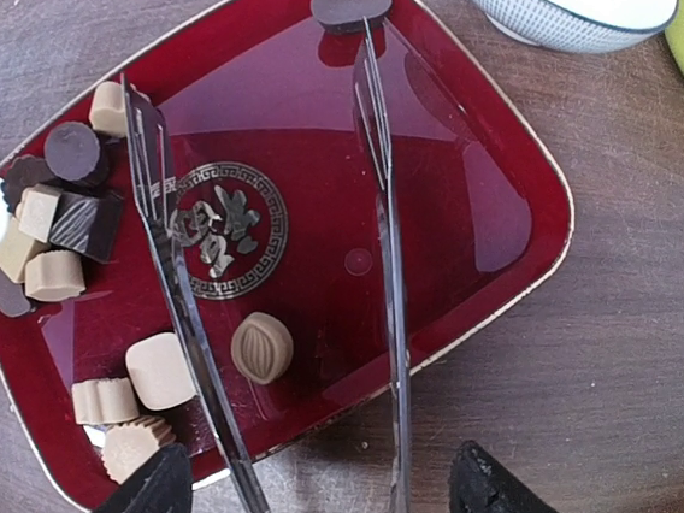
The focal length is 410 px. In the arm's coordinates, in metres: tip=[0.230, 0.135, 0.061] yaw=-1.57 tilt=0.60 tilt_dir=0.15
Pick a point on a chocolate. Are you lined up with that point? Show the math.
Chocolate: pixel (77, 160)
Spot straight below the gripper: (328, 433)
Error right in the image ≈ -0.103 m
Error up in the image ≈ 0.101 m
Image right, in the arm's axes = (cos(yaw), sin(yaw)) = (cos(-1.57), sin(-1.57)) = (0.001, -1.000)
Image up, in the arm's axes = (-sin(yaw), cos(yaw)) = (1.000, 0.001)
Move = error right · image right + error up · image up = -0.103 · (0.001, -1.000) + 0.101 · (1.000, 0.001) = (0.101, 0.103) m
Goal = tip + move = (0.230, 0.135) + (0.101, 0.103) = (0.331, 0.238) m
Length of the move = √(0.101² + 0.103²) = 0.144 m
Lined up (within 0.02 m)? 0.144 ≥ 0.02, so no
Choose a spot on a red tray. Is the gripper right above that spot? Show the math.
Red tray: pixel (248, 82)
Spot straight below the gripper: (328, 433)
Error right in the image ≈ -0.033 m
Error up in the image ≈ 0.138 m
Image right, in the arm's axes = (cos(yaw), sin(yaw)) = (cos(-1.57), sin(-1.57)) = (0.001, -1.000)
Image up, in the arm's axes = (-sin(yaw), cos(yaw)) = (1.000, 0.001)
Move = error right · image right + error up · image up = -0.033 · (0.001, -1.000) + 0.138 · (1.000, 0.001) = (0.138, 0.033) m
Goal = tip + move = (0.230, 0.135) + (0.138, 0.033) = (0.368, 0.168) m
Length of the move = √(0.138² + 0.033²) = 0.142 m
Lined up (within 0.02 m)? 0.142 ≥ 0.02, so no
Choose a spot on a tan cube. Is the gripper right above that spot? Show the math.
Tan cube: pixel (18, 248)
Spot straight below the gripper: (328, 433)
Error right in the image ≈ -0.132 m
Error up in the image ≈ 0.065 m
Image right, in the arm's axes = (cos(yaw), sin(yaw)) = (cos(-1.57), sin(-1.57)) = (0.001, -1.000)
Image up, in the arm's axes = (-sin(yaw), cos(yaw)) = (1.000, 0.001)
Move = error right · image right + error up · image up = -0.132 · (0.001, -1.000) + 0.065 · (1.000, 0.001) = (0.065, 0.132) m
Goal = tip + move = (0.230, 0.135) + (0.065, 0.132) = (0.295, 0.267) m
Length of the move = √(0.065² + 0.132²) = 0.147 m
Lined up (within 0.02 m)? 0.147 ≥ 0.02, so no
